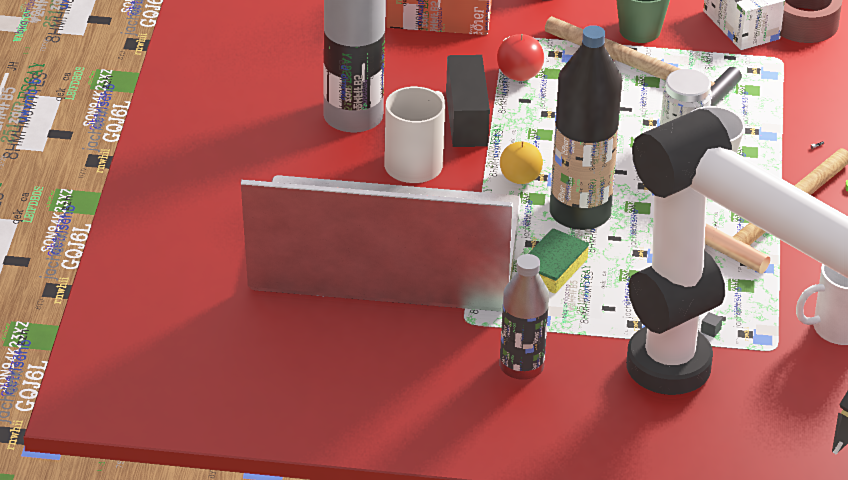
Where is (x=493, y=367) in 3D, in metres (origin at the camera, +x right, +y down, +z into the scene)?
(0.092, 0.170, 3.930)

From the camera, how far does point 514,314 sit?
151.38 inches

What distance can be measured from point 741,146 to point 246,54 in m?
0.758

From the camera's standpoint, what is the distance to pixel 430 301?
4.012 metres

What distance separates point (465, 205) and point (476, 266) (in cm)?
12.8

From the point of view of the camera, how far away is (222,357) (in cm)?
393.2

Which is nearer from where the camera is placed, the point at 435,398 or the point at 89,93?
the point at 435,398

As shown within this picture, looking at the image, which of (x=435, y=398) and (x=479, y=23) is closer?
(x=435, y=398)

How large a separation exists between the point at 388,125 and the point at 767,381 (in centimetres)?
67.0

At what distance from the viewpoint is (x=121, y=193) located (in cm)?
419.0

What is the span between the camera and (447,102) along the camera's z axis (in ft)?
14.333

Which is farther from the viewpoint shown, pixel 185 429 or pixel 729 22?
pixel 729 22

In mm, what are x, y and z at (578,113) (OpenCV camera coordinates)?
(210, -172, 4024)

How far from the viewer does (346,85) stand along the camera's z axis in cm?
425.8

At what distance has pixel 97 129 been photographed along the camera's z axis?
19.071 feet

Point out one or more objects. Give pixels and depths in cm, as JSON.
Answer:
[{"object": "laptop", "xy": [379, 241], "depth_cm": 392.2}]

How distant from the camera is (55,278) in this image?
5.467 meters

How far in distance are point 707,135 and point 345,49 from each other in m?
0.718
